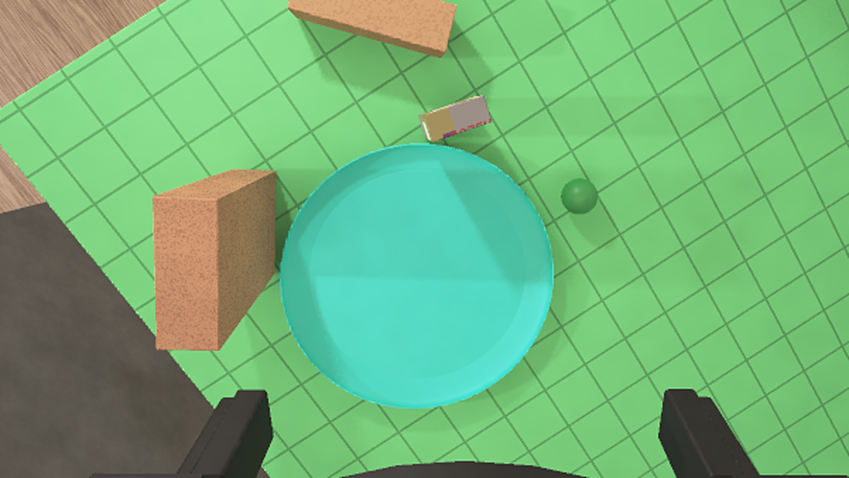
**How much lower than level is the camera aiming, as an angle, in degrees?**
about 77°

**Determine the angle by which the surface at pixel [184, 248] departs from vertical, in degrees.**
about 90°

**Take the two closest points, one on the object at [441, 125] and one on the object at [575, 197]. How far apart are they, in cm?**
about 10 cm

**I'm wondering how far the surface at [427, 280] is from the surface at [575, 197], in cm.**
about 16 cm

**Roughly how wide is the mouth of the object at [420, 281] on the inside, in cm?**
about 25 cm

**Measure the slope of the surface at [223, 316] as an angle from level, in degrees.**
about 88°

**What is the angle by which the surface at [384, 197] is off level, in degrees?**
about 0°

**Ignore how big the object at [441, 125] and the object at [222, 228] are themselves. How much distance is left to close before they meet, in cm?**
about 14 cm

